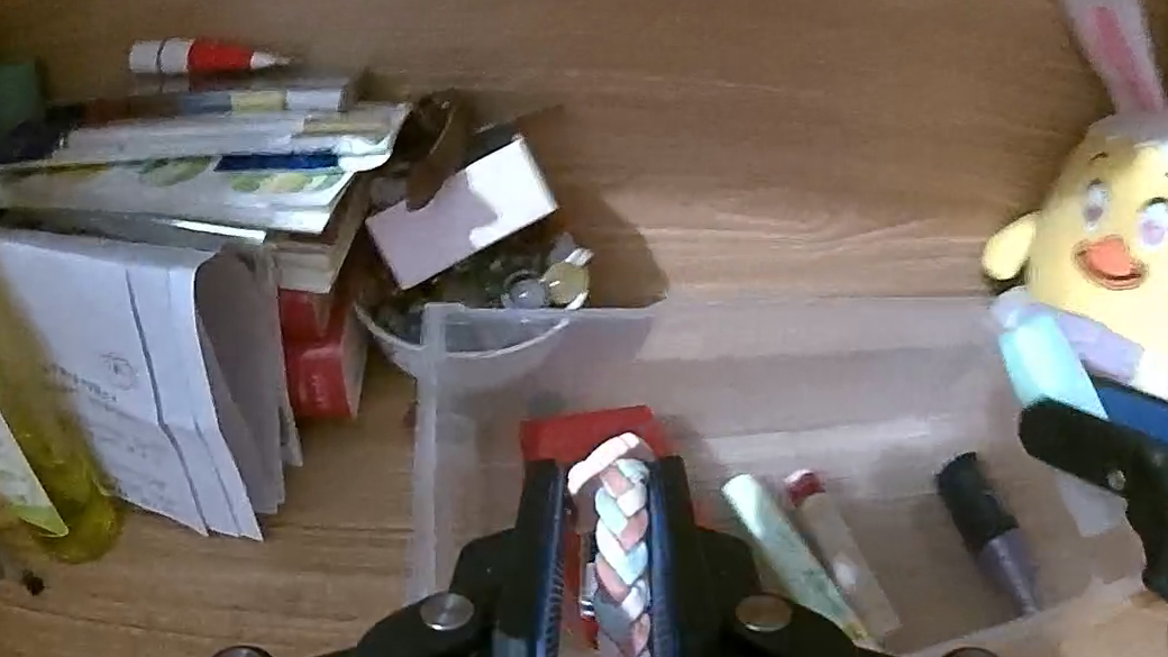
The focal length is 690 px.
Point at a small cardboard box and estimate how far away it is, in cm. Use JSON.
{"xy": [463, 213], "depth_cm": 27.2}
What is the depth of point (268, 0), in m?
0.27
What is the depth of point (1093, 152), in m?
0.32
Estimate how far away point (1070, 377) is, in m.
0.17
